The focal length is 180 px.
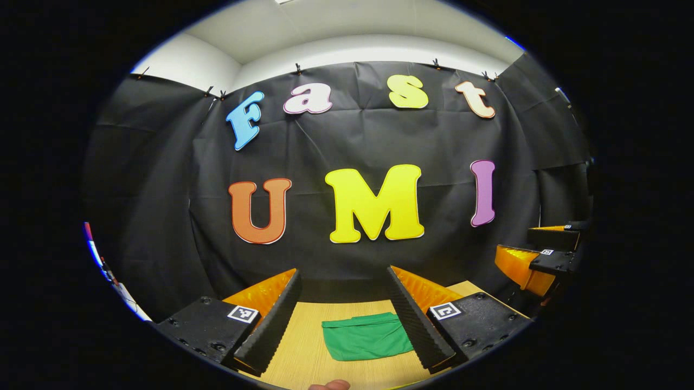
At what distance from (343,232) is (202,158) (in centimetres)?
64.4

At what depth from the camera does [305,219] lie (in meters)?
0.555

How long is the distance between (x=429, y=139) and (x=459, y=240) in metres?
0.430

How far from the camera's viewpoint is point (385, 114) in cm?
46.7

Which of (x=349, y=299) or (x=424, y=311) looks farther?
(x=349, y=299)

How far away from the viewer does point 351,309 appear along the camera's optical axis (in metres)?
0.528

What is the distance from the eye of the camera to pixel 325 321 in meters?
0.434

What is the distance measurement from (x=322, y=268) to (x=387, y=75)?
0.821 meters

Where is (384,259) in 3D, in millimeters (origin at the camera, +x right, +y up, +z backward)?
(133, -240, -544)

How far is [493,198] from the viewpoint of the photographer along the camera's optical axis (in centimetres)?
47.6

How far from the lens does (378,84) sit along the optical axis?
0.465m

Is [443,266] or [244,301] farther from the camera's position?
[443,266]

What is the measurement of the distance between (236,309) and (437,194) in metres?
0.589

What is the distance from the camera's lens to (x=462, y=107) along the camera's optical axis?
42.8cm

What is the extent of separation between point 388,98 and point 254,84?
548mm

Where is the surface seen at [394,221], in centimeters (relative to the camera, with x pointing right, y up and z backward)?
(15.7, -8.8, -52.9)

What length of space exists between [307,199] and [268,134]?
0.910ft

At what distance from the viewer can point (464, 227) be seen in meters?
0.523

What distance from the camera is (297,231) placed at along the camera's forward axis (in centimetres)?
55.9

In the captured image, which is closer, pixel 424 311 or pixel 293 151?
pixel 424 311

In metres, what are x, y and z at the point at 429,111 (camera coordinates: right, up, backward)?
(0.273, 0.314, -0.452)
